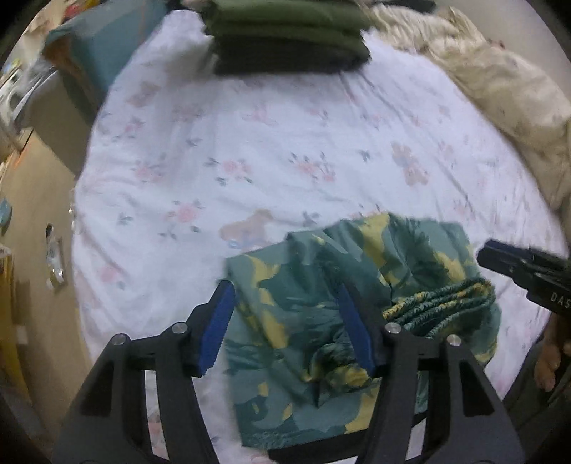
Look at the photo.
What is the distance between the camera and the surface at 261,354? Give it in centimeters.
15.1

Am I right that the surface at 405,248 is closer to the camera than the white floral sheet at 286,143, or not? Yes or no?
Yes

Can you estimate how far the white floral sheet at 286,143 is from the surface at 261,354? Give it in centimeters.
22.8

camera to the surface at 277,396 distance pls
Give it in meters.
0.139

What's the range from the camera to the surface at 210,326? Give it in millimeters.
77

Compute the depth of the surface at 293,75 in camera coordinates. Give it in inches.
12.6

